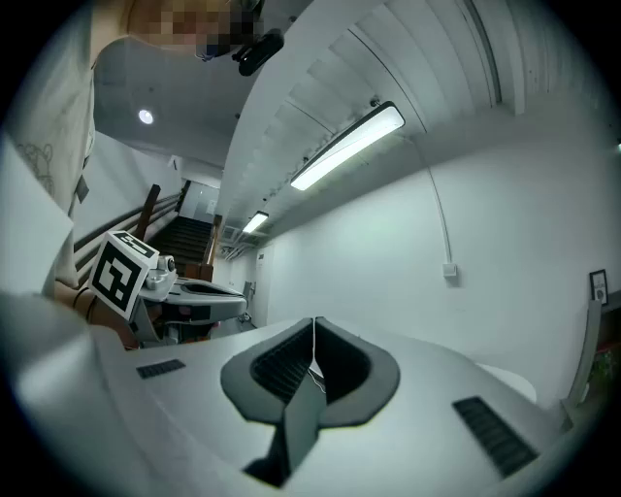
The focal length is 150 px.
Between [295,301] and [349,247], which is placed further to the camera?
[295,301]

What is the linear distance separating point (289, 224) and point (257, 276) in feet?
6.026

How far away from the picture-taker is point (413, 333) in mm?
854

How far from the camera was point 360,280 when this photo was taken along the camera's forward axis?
1.356 metres

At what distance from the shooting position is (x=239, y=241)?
4424 millimetres

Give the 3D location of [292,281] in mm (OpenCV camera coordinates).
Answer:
(-333, 586, 2348)

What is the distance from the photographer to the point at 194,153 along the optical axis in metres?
3.262

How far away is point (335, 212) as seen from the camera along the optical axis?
1881 mm

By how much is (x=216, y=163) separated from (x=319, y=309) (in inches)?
196.85

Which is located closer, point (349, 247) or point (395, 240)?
point (395, 240)

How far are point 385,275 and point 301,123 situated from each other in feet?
5.189

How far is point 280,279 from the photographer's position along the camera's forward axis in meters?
2.691

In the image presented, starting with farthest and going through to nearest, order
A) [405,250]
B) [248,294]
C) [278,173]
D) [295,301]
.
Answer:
[248,294], [295,301], [278,173], [405,250]

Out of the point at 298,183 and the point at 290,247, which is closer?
the point at 298,183

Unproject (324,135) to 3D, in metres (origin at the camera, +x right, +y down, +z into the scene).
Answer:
(0.116, -1.107, 1.265)

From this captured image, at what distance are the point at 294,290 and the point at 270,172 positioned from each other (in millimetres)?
1782

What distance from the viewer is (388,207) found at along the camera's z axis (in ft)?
4.177

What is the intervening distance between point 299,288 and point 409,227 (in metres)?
1.671

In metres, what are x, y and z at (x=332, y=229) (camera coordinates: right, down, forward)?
(0.247, -0.211, 1.852)

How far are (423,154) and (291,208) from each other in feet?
7.587

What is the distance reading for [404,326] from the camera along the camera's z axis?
926mm

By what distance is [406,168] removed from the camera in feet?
3.845

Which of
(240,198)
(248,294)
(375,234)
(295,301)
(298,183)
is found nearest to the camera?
(375,234)
